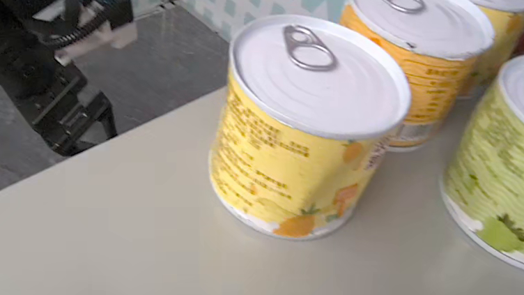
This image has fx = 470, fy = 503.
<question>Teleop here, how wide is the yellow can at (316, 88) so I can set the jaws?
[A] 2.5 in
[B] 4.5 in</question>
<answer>[A]</answer>
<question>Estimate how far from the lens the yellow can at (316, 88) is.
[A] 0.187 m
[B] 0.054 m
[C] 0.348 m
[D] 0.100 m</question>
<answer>[A]</answer>
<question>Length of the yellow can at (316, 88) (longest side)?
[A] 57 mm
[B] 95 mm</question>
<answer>[B]</answer>
